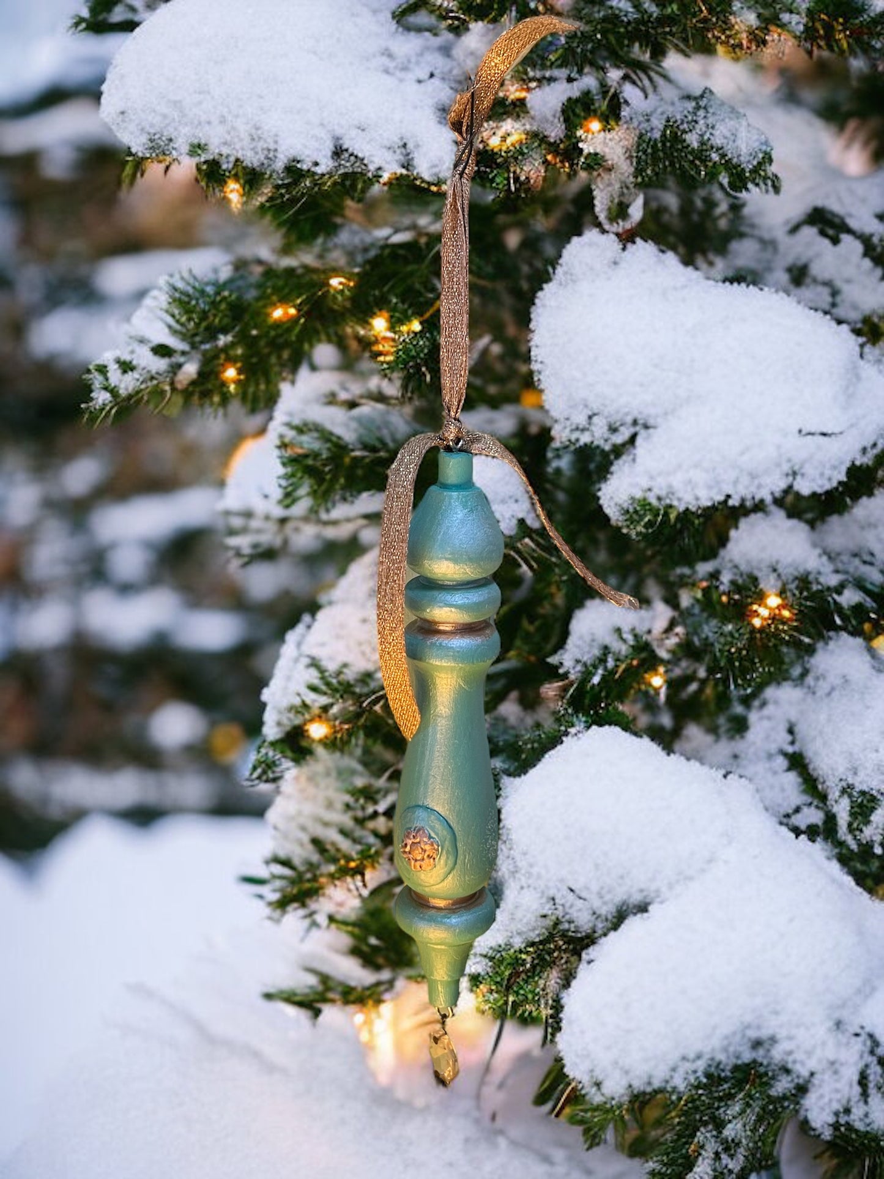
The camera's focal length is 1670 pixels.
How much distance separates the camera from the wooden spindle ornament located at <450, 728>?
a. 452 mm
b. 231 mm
a
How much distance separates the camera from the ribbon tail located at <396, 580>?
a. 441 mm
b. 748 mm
a
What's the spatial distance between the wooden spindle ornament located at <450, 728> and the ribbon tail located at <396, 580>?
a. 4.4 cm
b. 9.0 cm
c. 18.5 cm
a
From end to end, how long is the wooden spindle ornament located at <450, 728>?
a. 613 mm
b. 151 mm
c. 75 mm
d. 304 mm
b
